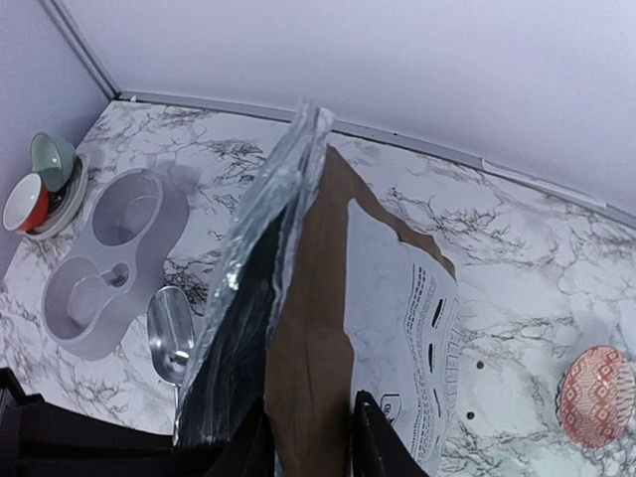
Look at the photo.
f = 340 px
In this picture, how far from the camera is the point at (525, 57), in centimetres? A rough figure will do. The depth is 30 centimetres.
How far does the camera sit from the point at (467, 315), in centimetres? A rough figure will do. It's about 37 centimetres away.
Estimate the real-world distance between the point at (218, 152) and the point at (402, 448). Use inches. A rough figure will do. I get 21 inches.
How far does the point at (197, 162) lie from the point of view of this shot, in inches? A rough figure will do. Somewhere near 21 inches.
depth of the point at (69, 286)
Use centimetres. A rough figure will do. The depth is 44 centimetres.
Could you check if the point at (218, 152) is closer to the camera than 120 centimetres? yes
